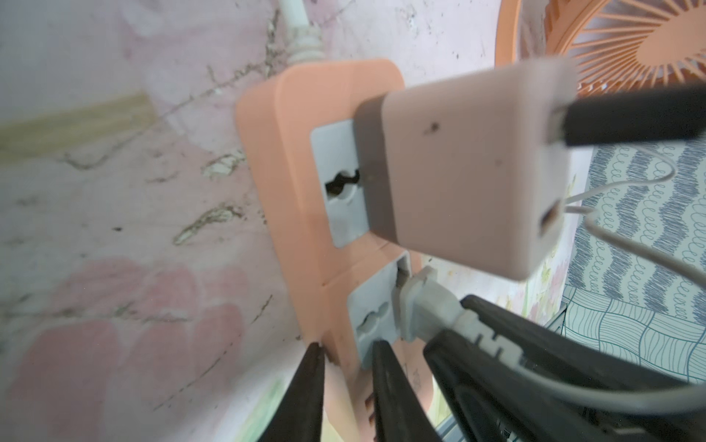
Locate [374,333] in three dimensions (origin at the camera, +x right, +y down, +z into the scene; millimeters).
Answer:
(10, 42, 94)

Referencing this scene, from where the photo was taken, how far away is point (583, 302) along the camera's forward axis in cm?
54.8

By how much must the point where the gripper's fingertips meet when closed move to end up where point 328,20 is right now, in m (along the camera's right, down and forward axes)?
(-0.008, -0.121, 0.001)

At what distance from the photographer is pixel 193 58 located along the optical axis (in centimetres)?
7.2

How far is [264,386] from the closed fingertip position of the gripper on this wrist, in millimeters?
39

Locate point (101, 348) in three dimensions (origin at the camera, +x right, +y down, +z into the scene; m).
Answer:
(-0.069, 0.035, 0.069)

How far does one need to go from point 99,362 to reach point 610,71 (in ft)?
1.05

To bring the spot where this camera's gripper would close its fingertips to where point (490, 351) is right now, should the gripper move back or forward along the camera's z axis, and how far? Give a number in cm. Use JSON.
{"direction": "back", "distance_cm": 2.0}

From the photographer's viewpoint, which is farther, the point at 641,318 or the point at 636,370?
the point at 641,318

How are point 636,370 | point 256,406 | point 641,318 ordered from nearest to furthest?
point 636,370
point 256,406
point 641,318

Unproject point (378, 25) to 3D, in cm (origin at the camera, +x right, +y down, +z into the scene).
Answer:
(1.4, -8.0, 11.1)

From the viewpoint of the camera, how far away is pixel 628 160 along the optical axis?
0.50m

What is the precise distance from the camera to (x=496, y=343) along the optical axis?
7.7 cm

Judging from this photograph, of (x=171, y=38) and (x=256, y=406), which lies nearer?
(x=171, y=38)

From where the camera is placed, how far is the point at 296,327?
10.8 cm

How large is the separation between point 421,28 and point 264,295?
144 mm

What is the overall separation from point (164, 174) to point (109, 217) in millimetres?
17

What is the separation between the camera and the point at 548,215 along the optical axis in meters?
0.05

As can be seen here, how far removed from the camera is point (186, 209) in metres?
0.08

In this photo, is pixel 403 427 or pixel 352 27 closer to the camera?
pixel 403 427

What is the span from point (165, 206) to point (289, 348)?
0.239 ft

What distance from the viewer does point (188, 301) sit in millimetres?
81

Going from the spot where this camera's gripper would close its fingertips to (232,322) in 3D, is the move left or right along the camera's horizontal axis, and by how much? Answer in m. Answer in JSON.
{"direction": "left", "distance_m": 0.042}

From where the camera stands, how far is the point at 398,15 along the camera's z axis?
0.12 metres

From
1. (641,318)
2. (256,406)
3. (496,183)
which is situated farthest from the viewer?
(641,318)

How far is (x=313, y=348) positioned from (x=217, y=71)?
9.1cm

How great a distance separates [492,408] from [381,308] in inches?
1.67
